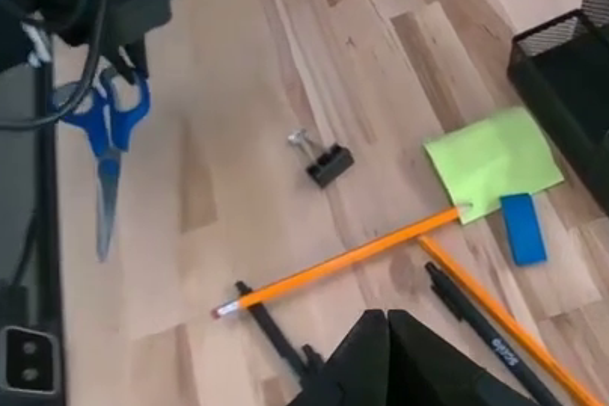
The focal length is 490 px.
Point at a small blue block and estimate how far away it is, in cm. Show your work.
Pixel: (519, 210)
Endpoints: (514, 195), (531, 262)
Size in pixels = √((531 - 514)² + (262 - 195)²) = 69 px
True size ≈ 4.7 cm
Distance = focal length · true size / size in pixels = 490 · 4.7 / 69 = 33.4 cm
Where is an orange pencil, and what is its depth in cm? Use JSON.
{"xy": [498, 313], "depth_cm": 30.2}
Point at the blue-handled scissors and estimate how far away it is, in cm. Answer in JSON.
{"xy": [103, 101], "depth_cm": 37.6}
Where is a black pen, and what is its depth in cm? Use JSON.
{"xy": [445, 287], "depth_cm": 31.1}
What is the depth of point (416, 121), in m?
0.373
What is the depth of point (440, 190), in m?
0.347
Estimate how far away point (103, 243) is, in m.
0.383
